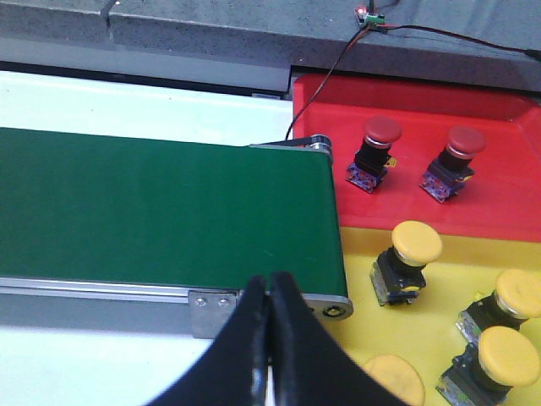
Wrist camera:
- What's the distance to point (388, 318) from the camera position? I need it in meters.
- Somewhere near 0.353 meters.
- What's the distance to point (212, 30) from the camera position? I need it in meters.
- Somewhere near 0.487 meters.
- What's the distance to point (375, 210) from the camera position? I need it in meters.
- Somewhere near 0.434 meters.
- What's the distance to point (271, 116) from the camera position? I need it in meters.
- Somewhere near 0.536 meters.
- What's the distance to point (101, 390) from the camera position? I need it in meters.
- Somewhere near 0.298 meters.
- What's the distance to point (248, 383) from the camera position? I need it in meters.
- Somewhere near 0.066 meters.
